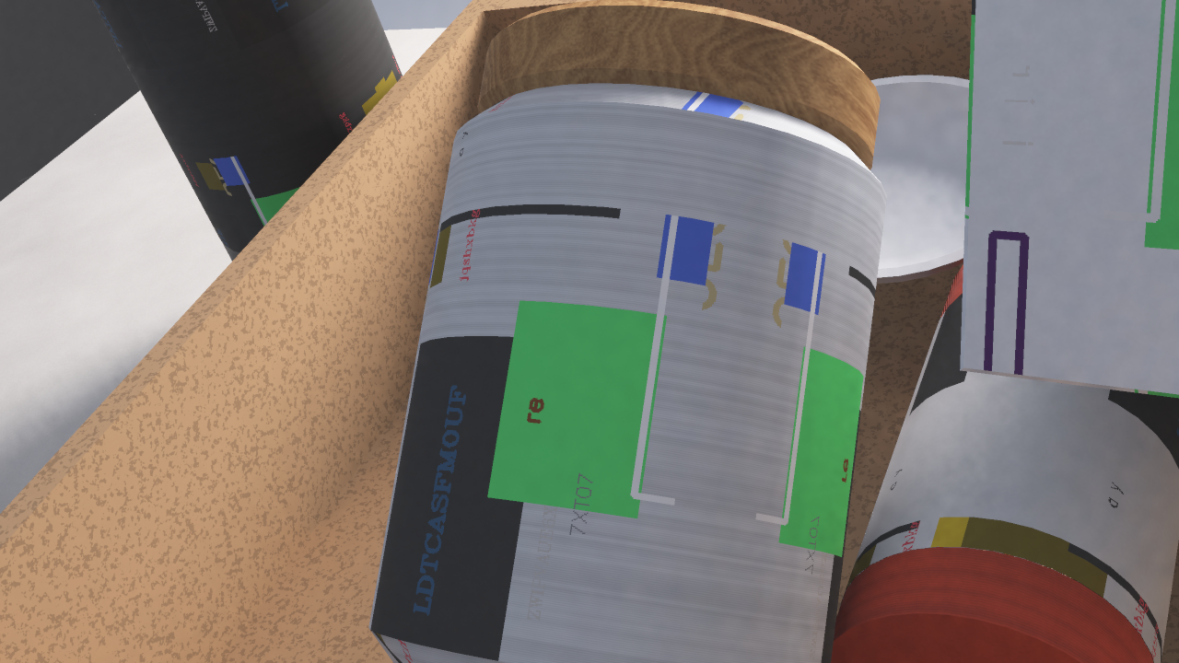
Between point (6,503) and the bottle at pixel (1017,523), the distance is 331 mm.
In camera coordinates, point (206,101) has a depth of 410 mm.
The photo places the jar at pixel (639,349) at a depth of 218 mm.
The camera depth at point (658,494) is 214 mm.
Of the bottle at pixel (1017,523) and point (6,503), the lower depth value goes to the bottle at pixel (1017,523).
Point (857,495) lies at roughly 339 mm from the camera.
The distance between the lens and point (824,128) is 239 mm.
Measured from the camera, point (613,340) is 218 mm away.
